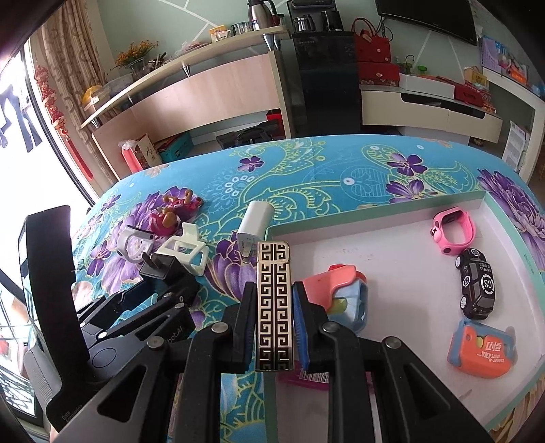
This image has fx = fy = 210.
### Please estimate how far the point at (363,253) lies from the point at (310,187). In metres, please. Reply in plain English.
The point at (363,253) and the point at (310,187) are 0.116 m apart.

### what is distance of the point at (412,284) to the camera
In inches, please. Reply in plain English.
From where the picture was taken, the point at (412,284) is about 6.0 in away.

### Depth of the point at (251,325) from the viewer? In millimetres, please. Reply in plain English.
Measured from the camera, the point at (251,325) is 89 mm away.

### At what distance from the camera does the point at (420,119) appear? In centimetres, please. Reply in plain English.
The range from the camera to the point at (420,119) is 92.4 cm.

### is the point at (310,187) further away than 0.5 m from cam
No.

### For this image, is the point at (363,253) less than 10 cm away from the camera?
No.

